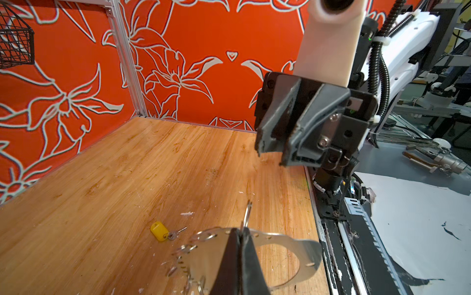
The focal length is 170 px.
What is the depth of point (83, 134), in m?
0.56
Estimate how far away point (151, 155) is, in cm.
53.6
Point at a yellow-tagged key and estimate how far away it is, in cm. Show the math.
Position in the image: (159, 229)
Endpoints: (153, 223), (166, 239)
Size in pixels = sqrt((166 - 153)**2 + (239 - 223)**2) = 21 px
Real size ~ 4.4 cm
Depth = focal length * real size / size in pixels = 170 * 4.4 / 21 = 35.6 cm
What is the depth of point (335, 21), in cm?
11.6
